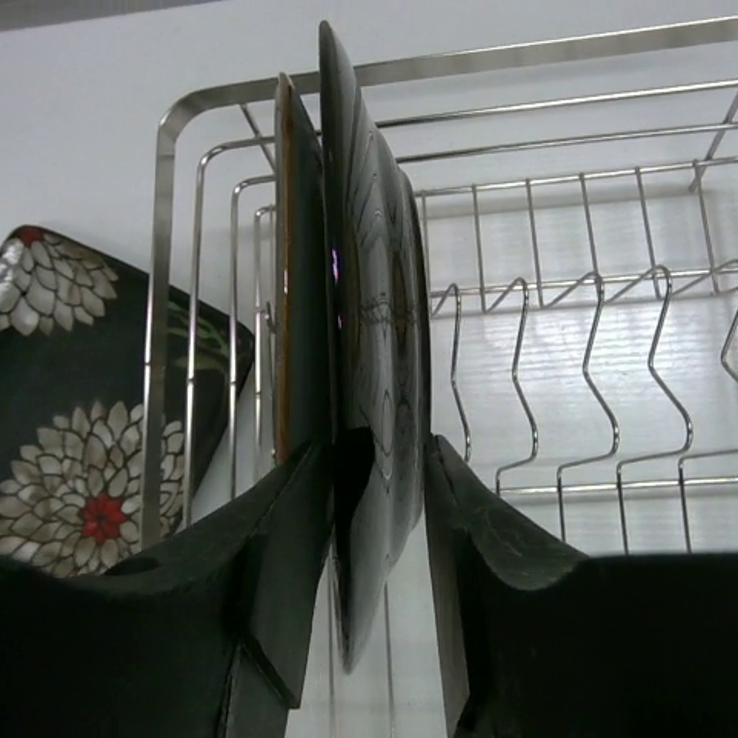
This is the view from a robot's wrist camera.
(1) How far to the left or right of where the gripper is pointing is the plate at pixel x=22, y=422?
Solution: 22.5cm left, roughly.
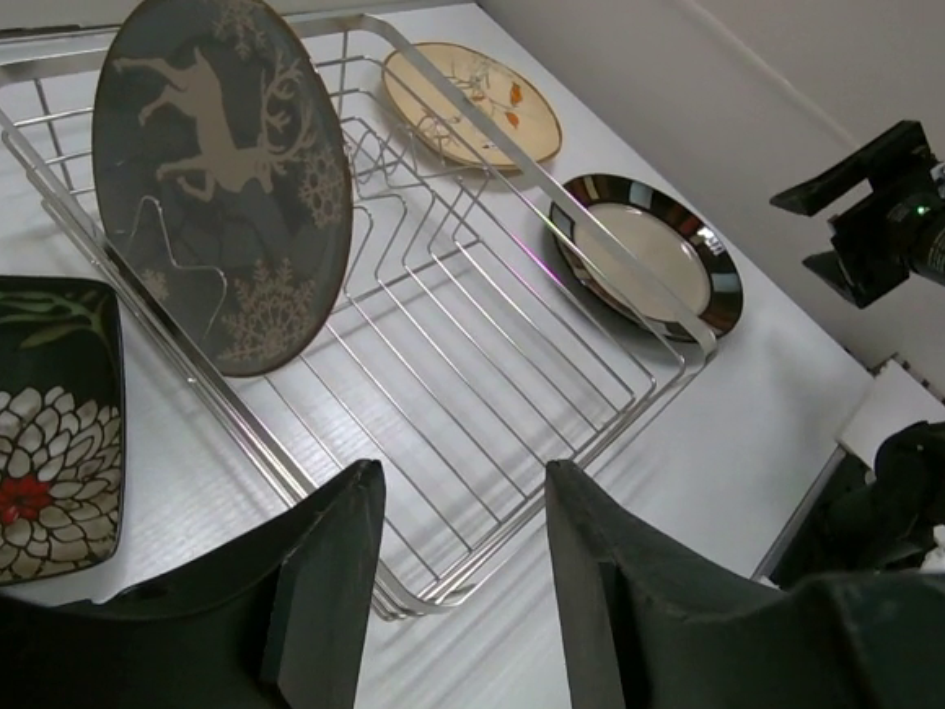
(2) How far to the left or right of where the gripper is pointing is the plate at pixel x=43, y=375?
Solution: 25.7cm left, roughly.
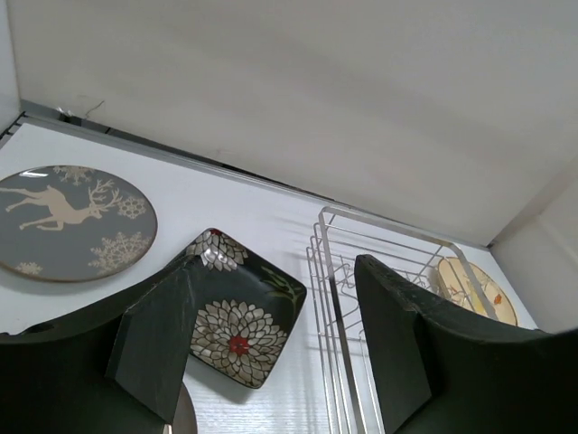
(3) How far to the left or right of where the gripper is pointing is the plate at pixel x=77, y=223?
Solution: 29.2cm left, roughly.
